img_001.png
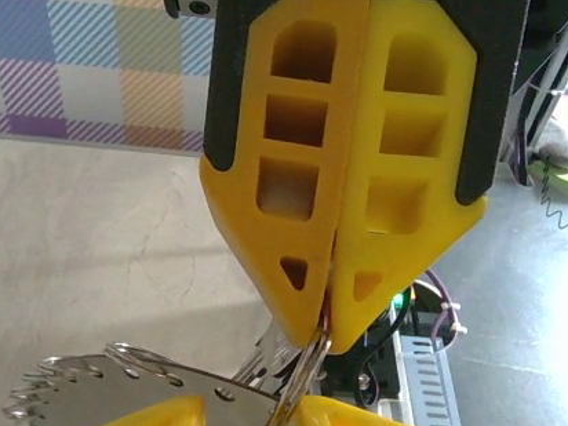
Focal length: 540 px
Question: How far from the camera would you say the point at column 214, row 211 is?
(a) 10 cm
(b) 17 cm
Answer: (a)

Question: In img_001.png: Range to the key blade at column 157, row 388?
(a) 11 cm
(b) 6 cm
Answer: (a)

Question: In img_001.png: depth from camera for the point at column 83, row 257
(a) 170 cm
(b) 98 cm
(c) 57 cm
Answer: (c)

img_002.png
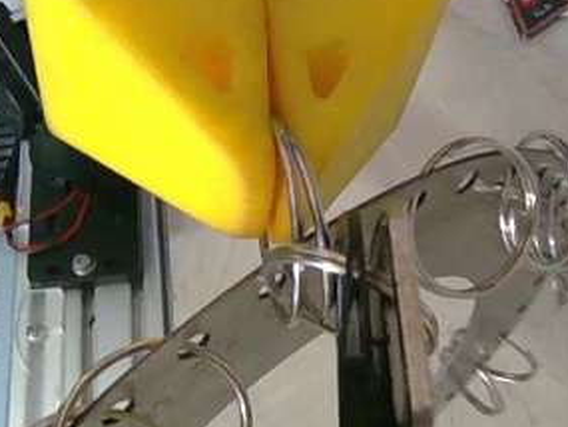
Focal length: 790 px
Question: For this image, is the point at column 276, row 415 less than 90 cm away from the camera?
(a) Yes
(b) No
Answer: (a)

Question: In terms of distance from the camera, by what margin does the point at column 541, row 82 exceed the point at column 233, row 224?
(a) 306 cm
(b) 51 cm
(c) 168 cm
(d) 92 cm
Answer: (b)

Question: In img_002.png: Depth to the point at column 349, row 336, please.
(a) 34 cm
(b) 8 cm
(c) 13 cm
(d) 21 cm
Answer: (b)

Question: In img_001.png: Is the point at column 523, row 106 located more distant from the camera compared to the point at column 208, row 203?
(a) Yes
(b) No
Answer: (a)

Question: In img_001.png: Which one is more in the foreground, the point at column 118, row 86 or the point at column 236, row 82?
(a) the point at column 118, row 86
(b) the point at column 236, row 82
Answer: (b)

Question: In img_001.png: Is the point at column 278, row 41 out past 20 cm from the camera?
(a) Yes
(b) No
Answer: (b)

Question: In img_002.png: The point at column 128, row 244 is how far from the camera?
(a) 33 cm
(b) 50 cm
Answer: (b)

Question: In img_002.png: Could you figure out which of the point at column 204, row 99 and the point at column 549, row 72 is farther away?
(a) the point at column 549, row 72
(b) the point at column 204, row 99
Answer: (a)

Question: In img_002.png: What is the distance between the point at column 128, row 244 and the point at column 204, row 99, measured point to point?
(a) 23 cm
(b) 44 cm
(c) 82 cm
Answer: (b)

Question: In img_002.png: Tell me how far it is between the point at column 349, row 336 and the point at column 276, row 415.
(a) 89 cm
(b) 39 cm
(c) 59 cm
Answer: (b)

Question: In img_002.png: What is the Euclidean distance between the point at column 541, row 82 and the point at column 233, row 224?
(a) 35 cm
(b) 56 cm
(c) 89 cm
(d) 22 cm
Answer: (b)

